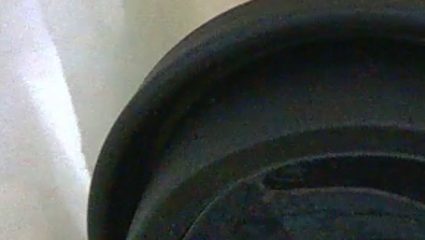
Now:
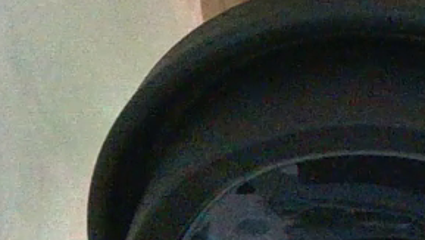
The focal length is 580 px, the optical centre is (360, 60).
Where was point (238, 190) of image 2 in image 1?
on the gripper
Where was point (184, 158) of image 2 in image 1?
on the gripper
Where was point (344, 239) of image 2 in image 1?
moved
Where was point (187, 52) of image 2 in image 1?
on the gripper
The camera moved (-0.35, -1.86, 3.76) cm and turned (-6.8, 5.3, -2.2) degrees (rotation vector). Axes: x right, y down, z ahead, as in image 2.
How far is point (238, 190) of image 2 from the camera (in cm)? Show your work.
Match in image 1: it moves with the camera, so can't triangulate
Depth by eye ≈ 7.2 cm
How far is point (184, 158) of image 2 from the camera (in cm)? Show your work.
Match in image 1: it moves with the camera, so can't triangulate
Depth by eye ≈ 7.2 cm
